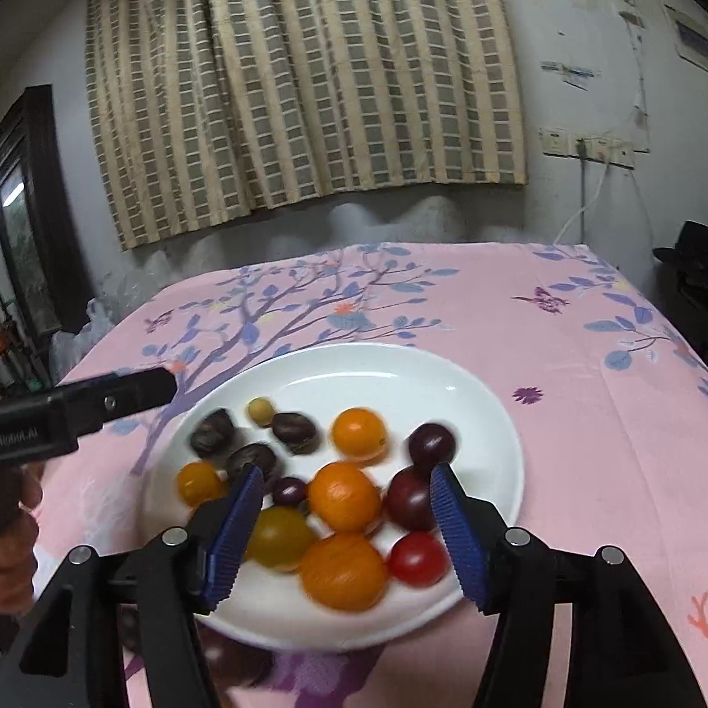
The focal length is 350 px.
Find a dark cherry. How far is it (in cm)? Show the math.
Pixel: (432, 442)
Endpoints: (410, 458), (453, 433)
Size in pixels = √((453 − 410)² + (458 − 433)²) = 50 px
Actual size ≈ 2.5 cm
Depth = focal length × actual size / size in pixels = 350 × 2.5 / 50 = 17.5 cm
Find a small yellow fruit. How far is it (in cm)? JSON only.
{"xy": [260, 410], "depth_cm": 27.6}
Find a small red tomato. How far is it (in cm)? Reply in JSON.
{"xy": [415, 559], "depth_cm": 14.9}
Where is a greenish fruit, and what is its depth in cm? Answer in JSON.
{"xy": [281, 537], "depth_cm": 16.5}
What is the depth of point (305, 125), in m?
0.75
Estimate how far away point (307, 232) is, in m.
1.04
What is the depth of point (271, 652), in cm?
14.4
